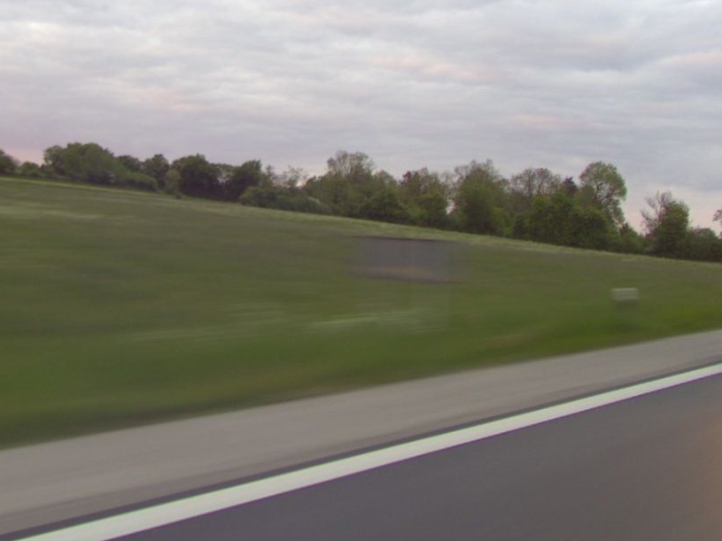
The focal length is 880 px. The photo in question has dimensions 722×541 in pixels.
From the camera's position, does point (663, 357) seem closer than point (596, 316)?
Yes

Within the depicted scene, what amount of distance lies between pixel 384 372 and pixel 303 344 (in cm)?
127

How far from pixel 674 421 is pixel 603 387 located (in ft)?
7.19

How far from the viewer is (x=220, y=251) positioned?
3531 centimetres

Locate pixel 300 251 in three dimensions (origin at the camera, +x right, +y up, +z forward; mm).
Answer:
(-3105, 925, 44972)

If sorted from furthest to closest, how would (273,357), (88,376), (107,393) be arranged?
(273,357)
(88,376)
(107,393)

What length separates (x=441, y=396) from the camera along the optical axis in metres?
10.0

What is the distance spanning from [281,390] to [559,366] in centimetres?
501

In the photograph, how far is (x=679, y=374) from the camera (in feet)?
42.1

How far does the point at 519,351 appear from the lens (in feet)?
47.6

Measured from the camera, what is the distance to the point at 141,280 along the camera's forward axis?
81.4ft

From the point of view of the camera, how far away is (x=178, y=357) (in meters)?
10.5

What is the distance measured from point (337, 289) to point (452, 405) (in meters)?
18.8

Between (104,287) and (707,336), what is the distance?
13257 mm

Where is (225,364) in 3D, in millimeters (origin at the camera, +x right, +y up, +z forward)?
(-1676, -1123, 10874)

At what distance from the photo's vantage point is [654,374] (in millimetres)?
12737

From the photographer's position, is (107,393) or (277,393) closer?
(107,393)

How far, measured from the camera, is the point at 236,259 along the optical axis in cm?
3535

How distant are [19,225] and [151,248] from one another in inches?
387

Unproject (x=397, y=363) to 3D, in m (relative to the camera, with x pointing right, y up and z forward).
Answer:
(0.43, -1.16, 11.94)

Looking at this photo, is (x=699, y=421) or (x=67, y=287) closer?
(x=699, y=421)

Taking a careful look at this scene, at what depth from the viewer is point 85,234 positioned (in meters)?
38.1

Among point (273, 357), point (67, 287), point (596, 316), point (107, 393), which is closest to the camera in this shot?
point (107, 393)
